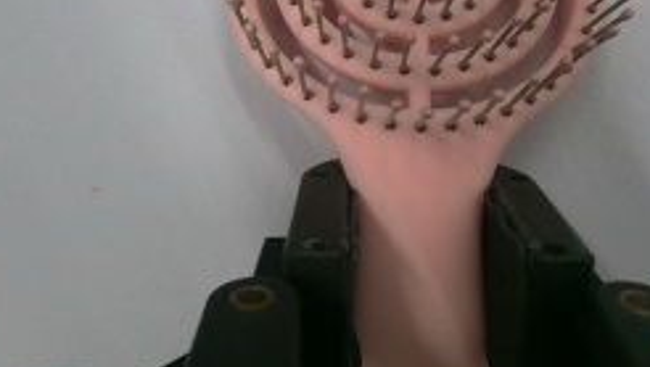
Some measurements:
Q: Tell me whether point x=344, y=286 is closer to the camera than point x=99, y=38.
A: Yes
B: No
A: A: Yes
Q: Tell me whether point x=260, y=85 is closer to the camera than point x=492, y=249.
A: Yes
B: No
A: B: No
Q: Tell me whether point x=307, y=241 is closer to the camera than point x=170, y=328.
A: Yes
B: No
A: A: Yes
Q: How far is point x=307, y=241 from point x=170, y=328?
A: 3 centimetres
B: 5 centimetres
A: B: 5 centimetres
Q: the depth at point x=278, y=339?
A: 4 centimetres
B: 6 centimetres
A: B: 6 centimetres
